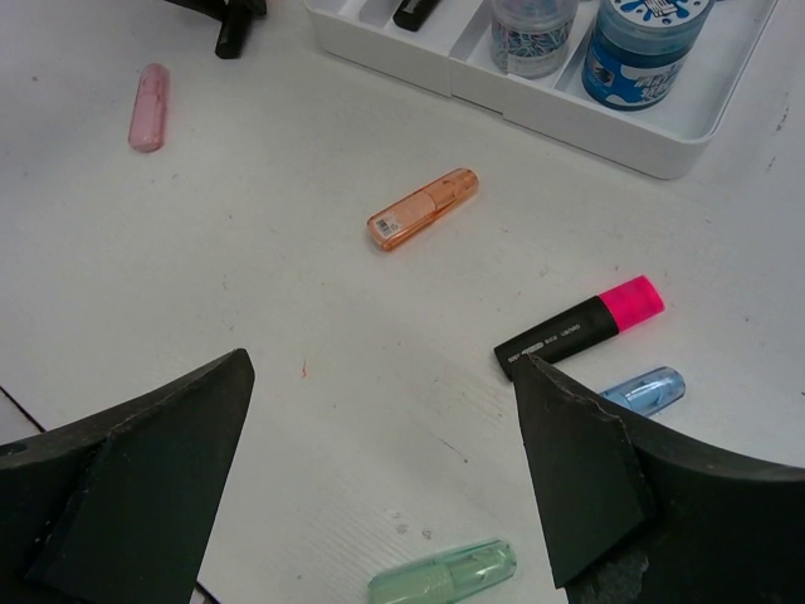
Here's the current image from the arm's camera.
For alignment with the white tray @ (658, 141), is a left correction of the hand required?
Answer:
No.
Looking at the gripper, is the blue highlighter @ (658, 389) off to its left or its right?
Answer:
right
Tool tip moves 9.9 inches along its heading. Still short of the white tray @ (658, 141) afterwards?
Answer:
No.
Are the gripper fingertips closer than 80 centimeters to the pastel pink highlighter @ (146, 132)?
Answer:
Yes.
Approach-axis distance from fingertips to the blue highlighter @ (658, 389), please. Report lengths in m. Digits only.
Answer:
0.063
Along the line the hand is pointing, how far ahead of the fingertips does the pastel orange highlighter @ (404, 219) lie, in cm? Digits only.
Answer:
18.1
